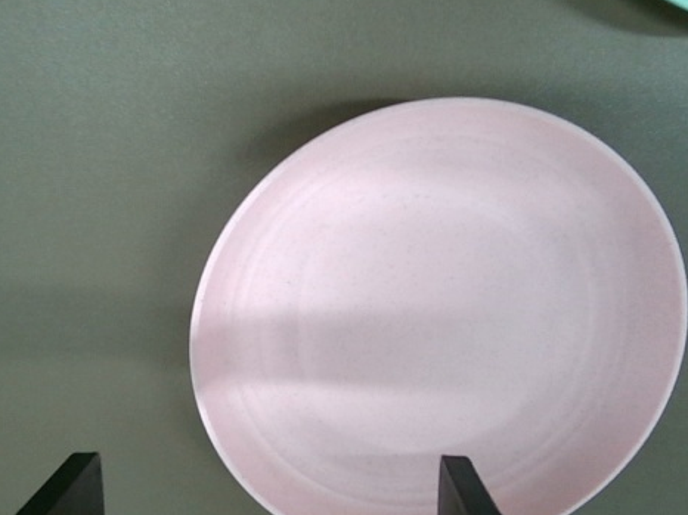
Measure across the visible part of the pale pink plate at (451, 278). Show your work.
Physical span ≈ 19.6 cm
Edges: (197, 398), (679, 251)
Span in the image = √((679 − 197)² + (398 − 251)²) = 504 px
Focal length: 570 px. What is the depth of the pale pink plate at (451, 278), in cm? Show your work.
Depth = focal length × physical span / span in the image = 570 × 19.6 / 504 = 22.2 cm
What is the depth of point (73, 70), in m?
0.220
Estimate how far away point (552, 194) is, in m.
0.230
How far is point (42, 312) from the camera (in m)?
0.250
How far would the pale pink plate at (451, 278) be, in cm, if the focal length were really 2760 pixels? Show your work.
Depth = focal length × physical span / span in the image = 2760 × 19.6 / 504 = 107.3 cm
